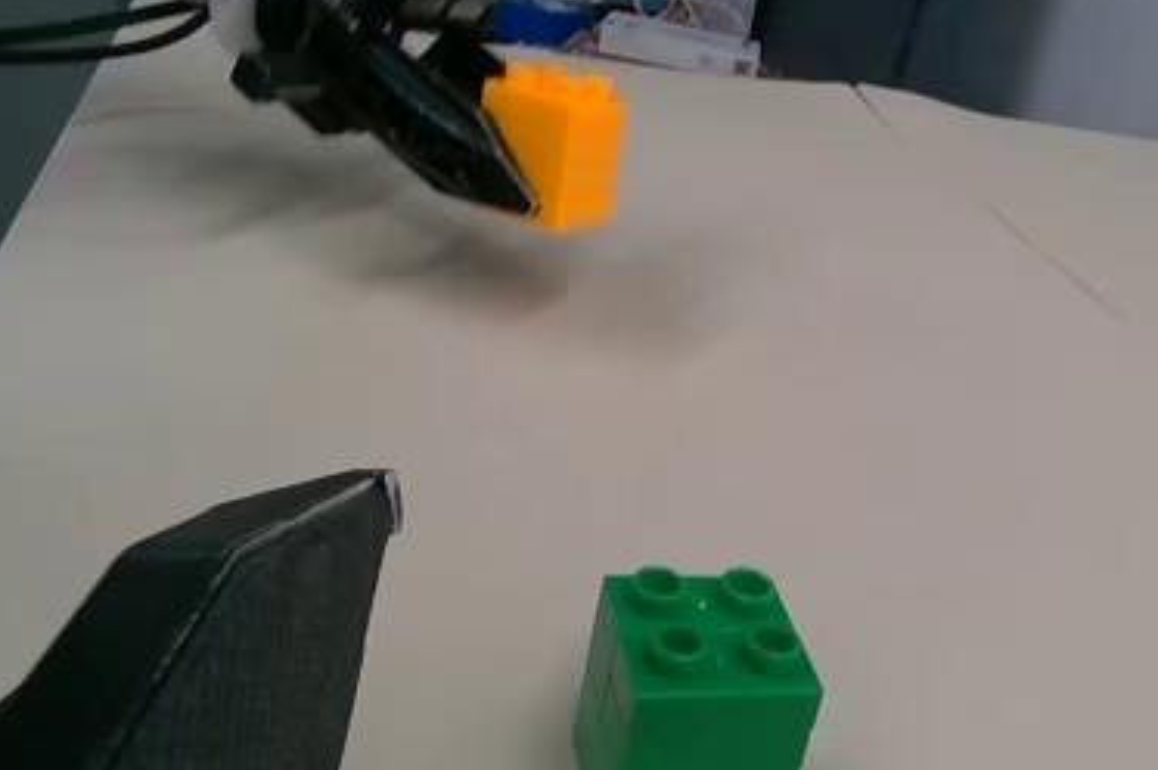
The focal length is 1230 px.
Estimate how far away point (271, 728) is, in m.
0.08
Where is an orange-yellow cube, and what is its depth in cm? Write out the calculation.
Pixel: (563, 122)
Edges: (555, 69), (555, 228)
Span in pixels = 228 − 69 = 159 px
Real span ≈ 4.4 cm
Distance from the camera = focal length × real span / span in pixels = 1230 × 4.4 / 159 = 34.0 cm
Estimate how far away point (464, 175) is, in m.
0.35
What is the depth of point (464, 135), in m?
0.34
